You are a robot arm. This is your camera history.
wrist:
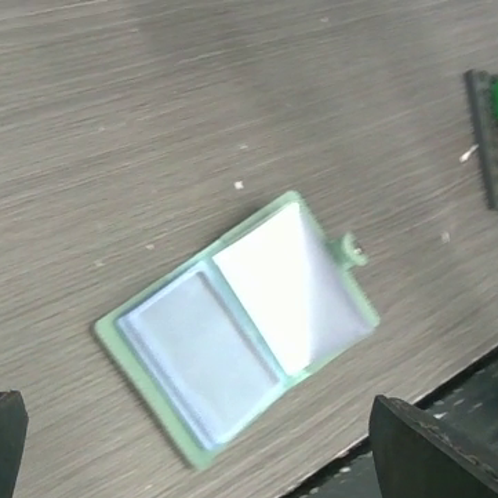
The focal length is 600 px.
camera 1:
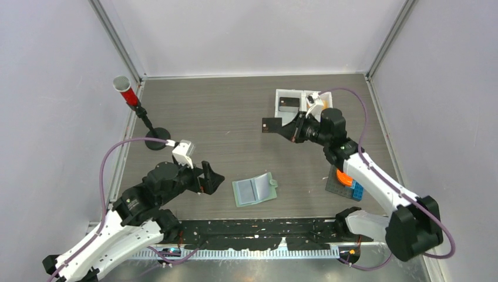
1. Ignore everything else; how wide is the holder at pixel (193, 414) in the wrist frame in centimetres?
10.1 centimeters
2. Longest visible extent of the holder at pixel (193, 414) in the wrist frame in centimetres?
15.1 centimeters
